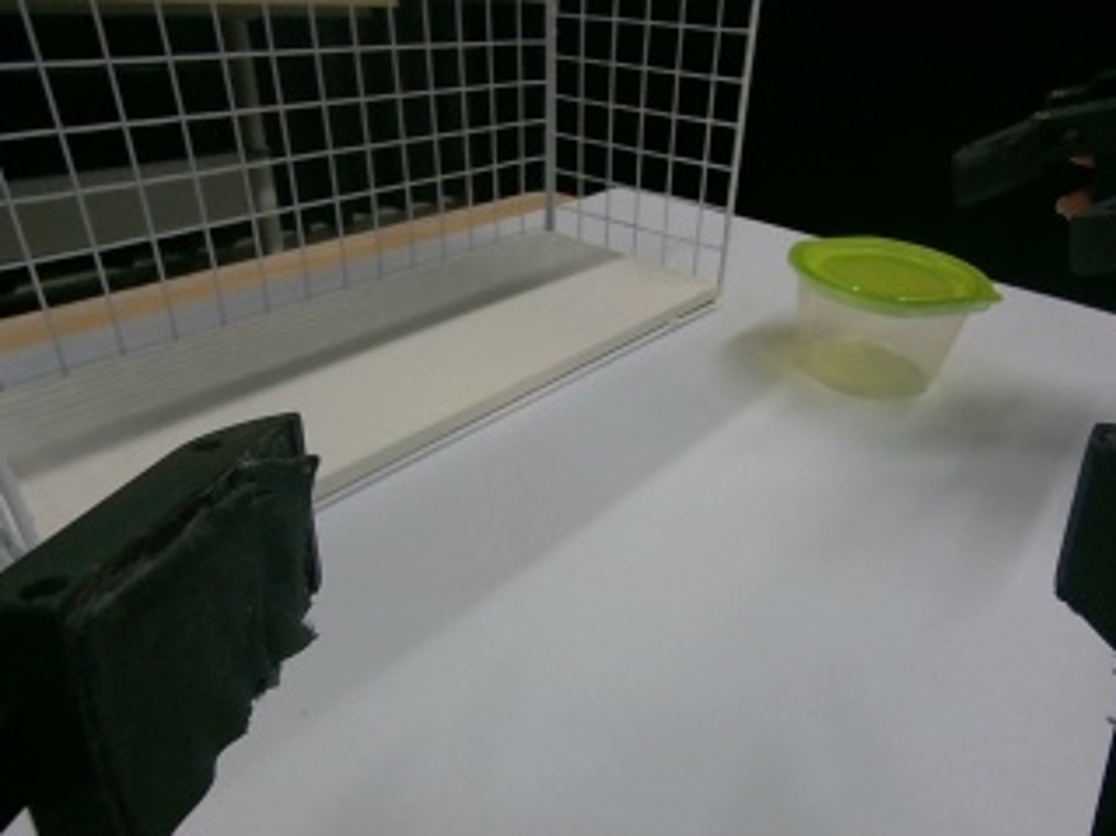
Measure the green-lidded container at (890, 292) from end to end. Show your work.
Physical size ≈ 8.3 cm
Endpoints: (799, 316), (967, 316)
Size in pixels = 967 − 799 = 168 px
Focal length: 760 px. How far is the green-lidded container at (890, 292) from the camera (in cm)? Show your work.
Distance from the camera = focal length × physical size / size in pixels = 760 × 8.3 / 168 = 37.5 cm
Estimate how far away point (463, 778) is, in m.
0.208
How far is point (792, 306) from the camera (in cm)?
52.5
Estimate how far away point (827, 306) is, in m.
0.392
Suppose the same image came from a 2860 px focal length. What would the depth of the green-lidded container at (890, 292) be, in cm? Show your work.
Distance from the camera = focal length × physical size / size in pixels = 2860 × 8.3 / 168 = 141.3 cm
